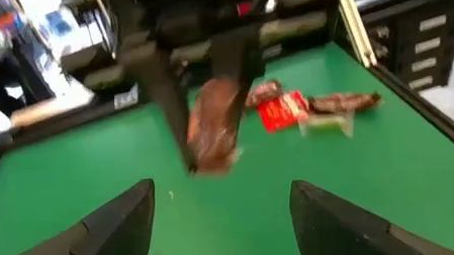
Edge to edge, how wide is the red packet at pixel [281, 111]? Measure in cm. 7.1
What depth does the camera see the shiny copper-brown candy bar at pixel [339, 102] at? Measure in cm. 45.8
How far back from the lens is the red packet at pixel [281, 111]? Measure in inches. 19.7
